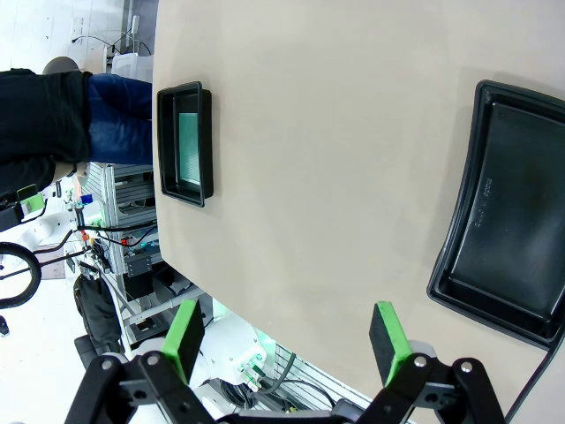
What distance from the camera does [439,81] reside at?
234mm

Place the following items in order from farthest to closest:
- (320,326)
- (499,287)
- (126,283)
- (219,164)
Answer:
(126,283)
(219,164)
(320,326)
(499,287)

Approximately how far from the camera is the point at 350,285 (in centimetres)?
35.4

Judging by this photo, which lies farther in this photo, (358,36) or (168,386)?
(358,36)

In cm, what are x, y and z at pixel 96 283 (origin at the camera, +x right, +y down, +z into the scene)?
(-105.6, 35.9, 156.7)

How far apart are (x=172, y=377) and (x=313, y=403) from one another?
0.708 metres

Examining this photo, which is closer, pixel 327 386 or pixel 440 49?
pixel 440 49

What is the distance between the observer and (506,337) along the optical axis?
23.5cm

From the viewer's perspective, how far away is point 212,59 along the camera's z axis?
0.427m

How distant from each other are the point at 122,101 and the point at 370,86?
1109 mm

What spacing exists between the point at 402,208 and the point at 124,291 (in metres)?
2.625

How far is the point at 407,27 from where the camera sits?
0.238 metres

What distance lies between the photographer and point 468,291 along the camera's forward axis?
0.815ft

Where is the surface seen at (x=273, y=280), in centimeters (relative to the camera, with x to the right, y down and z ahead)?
(-1.2, 8.4, 44.4)

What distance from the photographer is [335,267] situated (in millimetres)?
363

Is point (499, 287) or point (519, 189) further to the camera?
point (499, 287)

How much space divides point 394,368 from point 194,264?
54.0cm

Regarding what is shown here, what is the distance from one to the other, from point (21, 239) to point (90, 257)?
2.189 feet

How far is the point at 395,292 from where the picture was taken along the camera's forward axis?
31.4cm

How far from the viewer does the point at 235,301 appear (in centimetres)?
52.5

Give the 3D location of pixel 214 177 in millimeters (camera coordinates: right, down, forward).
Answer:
(-104, -68, 482)

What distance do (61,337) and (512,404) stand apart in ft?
10.263

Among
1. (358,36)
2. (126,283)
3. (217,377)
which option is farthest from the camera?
(126,283)
